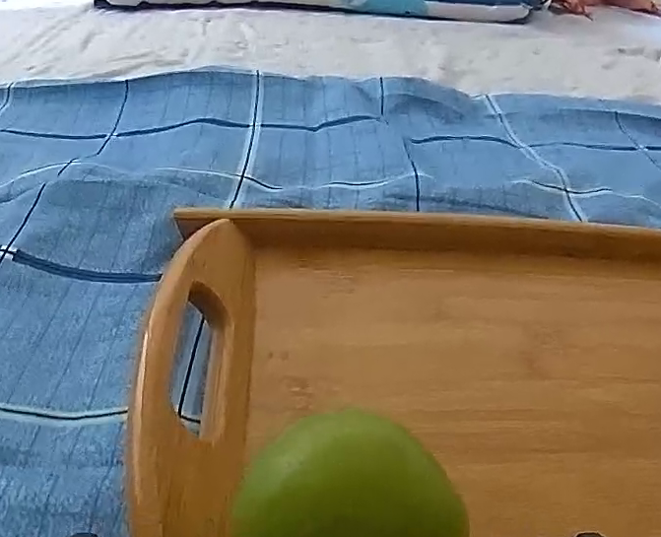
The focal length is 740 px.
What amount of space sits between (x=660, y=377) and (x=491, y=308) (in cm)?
8.5

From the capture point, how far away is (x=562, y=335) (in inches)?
12.74

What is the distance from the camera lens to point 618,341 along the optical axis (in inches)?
12.67

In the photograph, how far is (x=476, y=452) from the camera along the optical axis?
0.256 m

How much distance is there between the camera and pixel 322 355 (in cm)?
30.1

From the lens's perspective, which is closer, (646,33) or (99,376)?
(99,376)

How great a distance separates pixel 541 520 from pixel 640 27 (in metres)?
1.242

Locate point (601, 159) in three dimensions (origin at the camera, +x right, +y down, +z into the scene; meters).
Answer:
(0.209, -0.089, 0.544)

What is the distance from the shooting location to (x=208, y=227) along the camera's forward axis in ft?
1.129

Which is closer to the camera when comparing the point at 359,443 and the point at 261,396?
the point at 359,443

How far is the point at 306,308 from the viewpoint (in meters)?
0.330

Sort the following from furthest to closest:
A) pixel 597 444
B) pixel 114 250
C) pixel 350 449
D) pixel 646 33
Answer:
pixel 646 33 → pixel 114 250 → pixel 597 444 → pixel 350 449

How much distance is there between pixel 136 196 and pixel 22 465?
195 millimetres

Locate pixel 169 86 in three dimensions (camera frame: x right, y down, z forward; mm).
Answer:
(-132, -153, 589)

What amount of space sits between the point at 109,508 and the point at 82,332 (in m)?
0.112

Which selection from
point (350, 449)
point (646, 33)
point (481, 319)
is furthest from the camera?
point (646, 33)

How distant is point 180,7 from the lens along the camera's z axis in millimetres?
1077

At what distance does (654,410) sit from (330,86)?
40.2 centimetres

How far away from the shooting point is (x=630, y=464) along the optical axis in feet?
0.827

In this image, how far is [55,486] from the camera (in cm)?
22.9

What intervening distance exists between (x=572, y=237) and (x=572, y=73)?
52.8 centimetres

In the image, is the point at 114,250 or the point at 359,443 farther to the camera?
the point at 114,250

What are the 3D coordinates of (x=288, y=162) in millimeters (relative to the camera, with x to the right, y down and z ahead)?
(-28, -71, 486)
